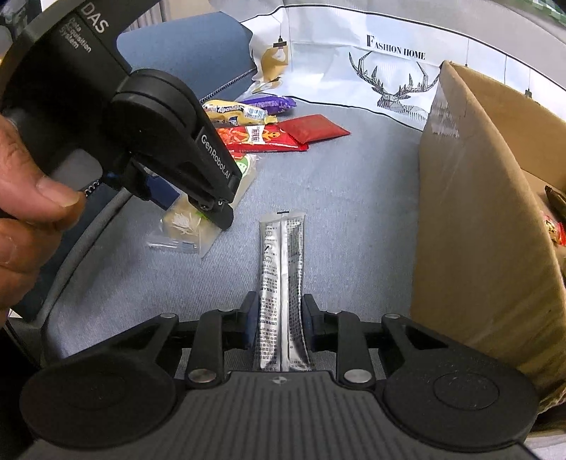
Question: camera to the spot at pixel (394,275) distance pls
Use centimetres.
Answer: about 19.5 centimetres

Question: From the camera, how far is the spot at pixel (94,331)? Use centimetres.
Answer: about 16.2 centimetres

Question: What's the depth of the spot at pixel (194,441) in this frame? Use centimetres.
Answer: about 3.6 centimetres

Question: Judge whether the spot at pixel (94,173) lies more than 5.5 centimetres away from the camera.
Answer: yes

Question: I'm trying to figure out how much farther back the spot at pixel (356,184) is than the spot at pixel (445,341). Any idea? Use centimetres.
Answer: about 19.6 centimetres

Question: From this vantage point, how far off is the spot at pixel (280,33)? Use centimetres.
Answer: about 40.0 centimetres

